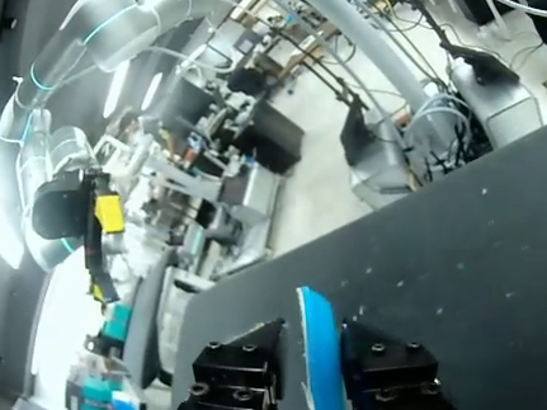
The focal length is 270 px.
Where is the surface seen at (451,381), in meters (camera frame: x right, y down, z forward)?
(0.114, 0.117, 0.120)

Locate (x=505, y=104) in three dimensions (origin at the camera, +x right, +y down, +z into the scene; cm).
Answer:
(70.0, -34.1, 55.9)

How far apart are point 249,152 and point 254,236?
71.7 centimetres

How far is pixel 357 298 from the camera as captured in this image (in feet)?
0.74

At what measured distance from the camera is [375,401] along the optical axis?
0.193 ft

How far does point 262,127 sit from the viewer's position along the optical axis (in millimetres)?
2110

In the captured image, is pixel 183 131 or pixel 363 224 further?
pixel 183 131

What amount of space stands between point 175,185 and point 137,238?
9.571 ft

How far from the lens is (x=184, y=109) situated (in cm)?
211.0

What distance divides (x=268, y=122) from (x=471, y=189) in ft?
6.99

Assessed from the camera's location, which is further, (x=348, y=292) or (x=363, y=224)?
(x=363, y=224)

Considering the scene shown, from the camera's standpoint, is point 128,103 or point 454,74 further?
point 128,103

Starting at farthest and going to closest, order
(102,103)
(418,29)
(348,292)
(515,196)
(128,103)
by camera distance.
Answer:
1. (128,103)
2. (102,103)
3. (418,29)
4. (348,292)
5. (515,196)

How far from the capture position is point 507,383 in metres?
0.09

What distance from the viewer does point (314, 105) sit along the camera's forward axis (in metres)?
2.66

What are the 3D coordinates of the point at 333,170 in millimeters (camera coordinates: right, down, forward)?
(395, -233, 1761)

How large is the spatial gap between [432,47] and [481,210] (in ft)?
6.67

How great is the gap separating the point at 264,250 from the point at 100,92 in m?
4.16

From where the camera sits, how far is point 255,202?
6.658 ft

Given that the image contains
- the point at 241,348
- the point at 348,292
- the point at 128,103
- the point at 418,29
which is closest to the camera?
the point at 241,348

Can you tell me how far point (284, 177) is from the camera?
7.620 feet

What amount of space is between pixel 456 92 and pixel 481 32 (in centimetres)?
106.1

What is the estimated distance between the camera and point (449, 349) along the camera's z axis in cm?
13.4
